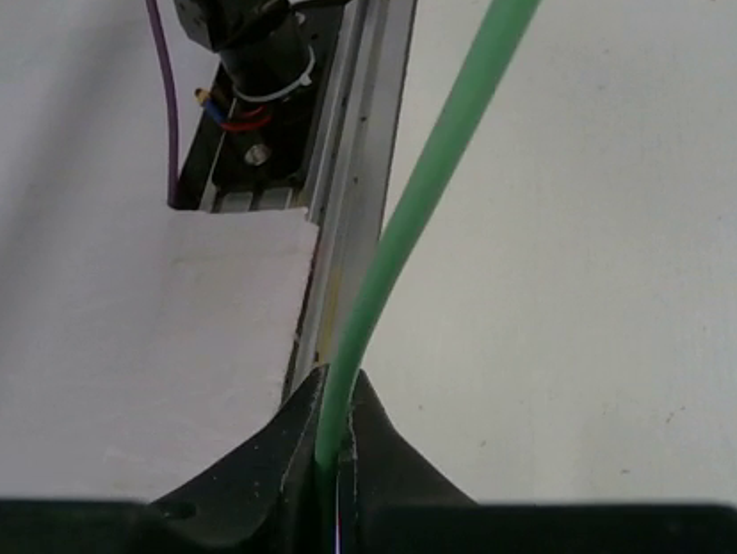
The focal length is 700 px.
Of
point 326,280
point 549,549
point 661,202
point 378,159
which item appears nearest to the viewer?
point 549,549

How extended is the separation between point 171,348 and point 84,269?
0.114 m

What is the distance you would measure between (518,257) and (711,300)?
10.1 cm

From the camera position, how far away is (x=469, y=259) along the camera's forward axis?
403 mm

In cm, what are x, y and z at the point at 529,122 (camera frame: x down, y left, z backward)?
(-9.9, -10.3, -45.2)

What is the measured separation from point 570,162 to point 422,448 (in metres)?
0.196

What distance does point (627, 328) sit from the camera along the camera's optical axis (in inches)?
13.79

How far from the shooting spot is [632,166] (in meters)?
0.408

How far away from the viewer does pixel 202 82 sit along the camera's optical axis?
1.905 ft

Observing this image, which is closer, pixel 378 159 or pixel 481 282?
pixel 481 282

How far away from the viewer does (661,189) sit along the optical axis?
1.287 ft

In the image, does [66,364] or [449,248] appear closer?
[449,248]

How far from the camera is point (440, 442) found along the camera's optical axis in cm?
34.3

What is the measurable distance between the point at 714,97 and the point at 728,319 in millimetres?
155

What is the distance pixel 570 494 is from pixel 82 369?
0.304 meters

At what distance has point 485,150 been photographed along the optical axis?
448mm

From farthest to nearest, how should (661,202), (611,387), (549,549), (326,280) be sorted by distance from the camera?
(326,280)
(661,202)
(611,387)
(549,549)

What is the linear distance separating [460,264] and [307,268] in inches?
3.77

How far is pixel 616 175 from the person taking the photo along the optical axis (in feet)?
1.335

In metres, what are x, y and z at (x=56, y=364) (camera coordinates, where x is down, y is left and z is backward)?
(0.057, 0.203, -0.448)

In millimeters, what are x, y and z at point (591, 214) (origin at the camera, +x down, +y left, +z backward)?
(-35, -126, -396)

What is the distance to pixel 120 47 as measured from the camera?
0.654 metres

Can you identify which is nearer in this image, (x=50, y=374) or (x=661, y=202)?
(x=661, y=202)
